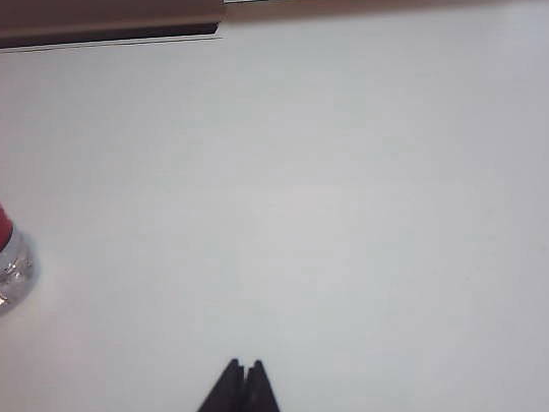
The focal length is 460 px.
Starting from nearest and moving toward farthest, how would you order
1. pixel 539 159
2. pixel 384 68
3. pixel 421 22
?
pixel 539 159 → pixel 384 68 → pixel 421 22

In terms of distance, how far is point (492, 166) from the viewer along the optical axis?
334 mm

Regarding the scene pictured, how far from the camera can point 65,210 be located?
1.145 ft

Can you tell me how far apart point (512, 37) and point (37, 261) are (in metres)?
0.52

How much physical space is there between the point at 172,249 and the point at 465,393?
0.616 ft

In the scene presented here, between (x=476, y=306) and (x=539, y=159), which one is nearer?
(x=476, y=306)

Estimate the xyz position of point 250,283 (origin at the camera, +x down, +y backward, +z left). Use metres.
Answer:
(0.045, -0.273, 0.014)

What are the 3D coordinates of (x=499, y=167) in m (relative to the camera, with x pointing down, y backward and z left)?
(-0.028, -0.332, -0.164)

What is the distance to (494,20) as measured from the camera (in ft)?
1.83

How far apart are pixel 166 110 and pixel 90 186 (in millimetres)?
125

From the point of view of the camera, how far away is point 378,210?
311 millimetres

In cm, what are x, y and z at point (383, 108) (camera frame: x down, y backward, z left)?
(-8.9, -41.8, -10.0)

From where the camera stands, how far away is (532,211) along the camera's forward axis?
0.29 m

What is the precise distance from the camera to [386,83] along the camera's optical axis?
45.6cm

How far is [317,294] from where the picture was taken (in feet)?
0.85

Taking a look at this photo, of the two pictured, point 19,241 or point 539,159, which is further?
point 539,159

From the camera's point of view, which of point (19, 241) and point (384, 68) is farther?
point (384, 68)

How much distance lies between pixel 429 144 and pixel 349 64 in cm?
17.7

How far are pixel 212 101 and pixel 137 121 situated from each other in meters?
0.07

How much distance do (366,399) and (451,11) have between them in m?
0.55

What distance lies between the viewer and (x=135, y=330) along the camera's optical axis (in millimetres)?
256

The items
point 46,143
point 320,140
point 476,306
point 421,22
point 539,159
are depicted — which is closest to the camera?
point 476,306

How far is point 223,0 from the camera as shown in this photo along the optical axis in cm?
68.3
